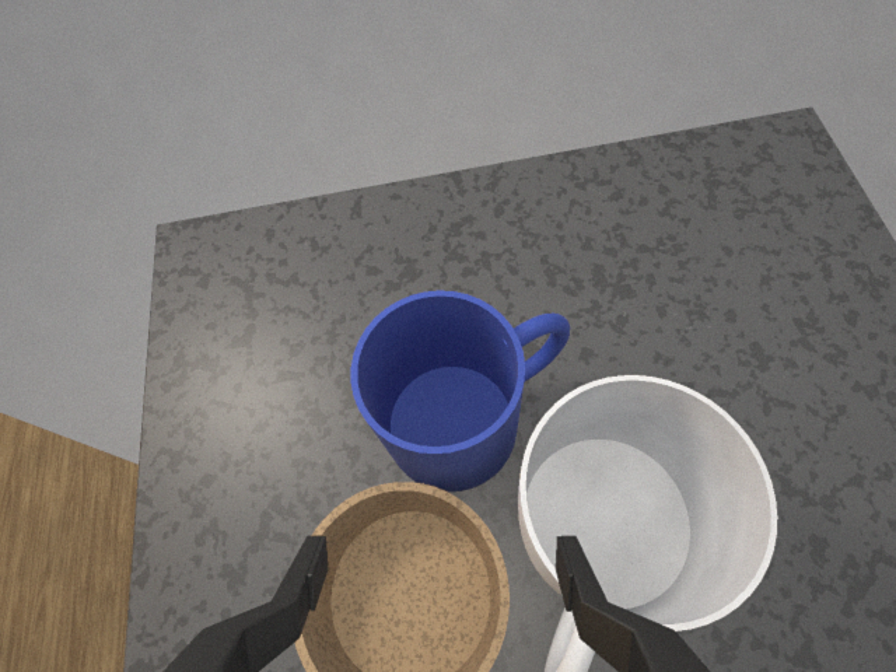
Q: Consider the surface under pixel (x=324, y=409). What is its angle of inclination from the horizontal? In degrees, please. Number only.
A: 0
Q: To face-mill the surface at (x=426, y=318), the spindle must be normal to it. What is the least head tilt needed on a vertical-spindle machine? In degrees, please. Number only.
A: 90
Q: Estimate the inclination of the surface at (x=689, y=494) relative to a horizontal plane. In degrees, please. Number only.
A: 85
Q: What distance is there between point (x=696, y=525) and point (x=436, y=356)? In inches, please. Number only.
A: 6
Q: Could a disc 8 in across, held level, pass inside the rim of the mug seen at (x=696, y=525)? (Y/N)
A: N
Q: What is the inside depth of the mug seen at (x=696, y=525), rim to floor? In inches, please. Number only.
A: 3
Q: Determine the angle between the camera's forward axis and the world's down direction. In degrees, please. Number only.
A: 25
